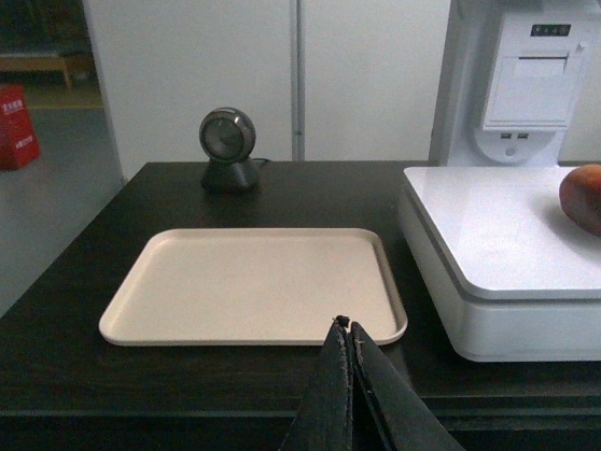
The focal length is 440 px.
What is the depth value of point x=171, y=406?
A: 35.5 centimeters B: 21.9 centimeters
A
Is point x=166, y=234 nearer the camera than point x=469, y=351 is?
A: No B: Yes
A
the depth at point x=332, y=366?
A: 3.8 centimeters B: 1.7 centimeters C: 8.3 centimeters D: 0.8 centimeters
C
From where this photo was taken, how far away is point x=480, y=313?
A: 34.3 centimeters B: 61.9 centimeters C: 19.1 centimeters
A
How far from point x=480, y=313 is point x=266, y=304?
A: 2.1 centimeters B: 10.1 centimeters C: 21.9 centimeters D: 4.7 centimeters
C
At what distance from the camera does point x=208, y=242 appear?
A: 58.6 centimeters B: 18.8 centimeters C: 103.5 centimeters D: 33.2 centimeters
A
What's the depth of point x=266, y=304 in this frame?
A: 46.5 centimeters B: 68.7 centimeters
A
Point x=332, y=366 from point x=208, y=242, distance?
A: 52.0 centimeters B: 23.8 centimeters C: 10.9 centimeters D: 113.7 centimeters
A
